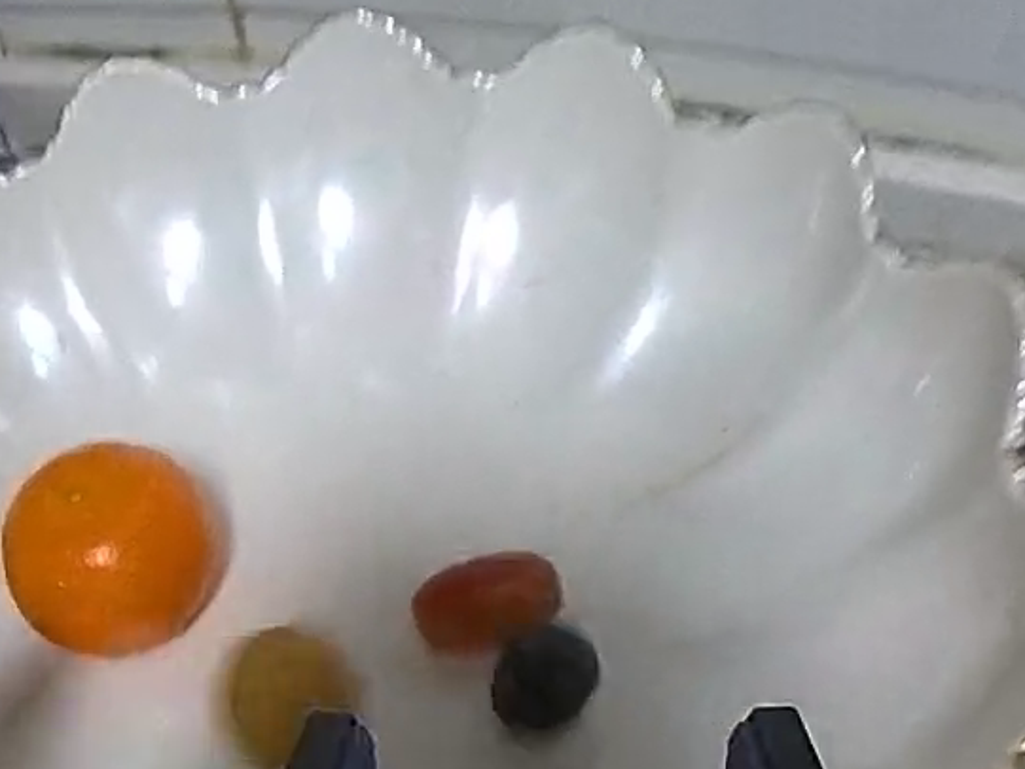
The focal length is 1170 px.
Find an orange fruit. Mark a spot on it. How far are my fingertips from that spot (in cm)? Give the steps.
Where the fingertips would meet: at (559, 748), depth ~ 12.9 cm
Orange fruit: at (116, 555), depth ~ 21.4 cm
Forward = object depth - fingertip depth = 21.4 - 12.9 = 8.5 cm
Right of the fingertips ~ -8.5 cm
Down from the fingertips ~ -1.2 cm
Distance = sqrt(forward**2 + right**2 + down**2) = sqrt(8.5**2 + (-8.5)**2 + (-1.2)**2) = 12.1 cm
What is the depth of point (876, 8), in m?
0.257
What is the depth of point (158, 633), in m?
0.224
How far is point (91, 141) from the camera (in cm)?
27.2
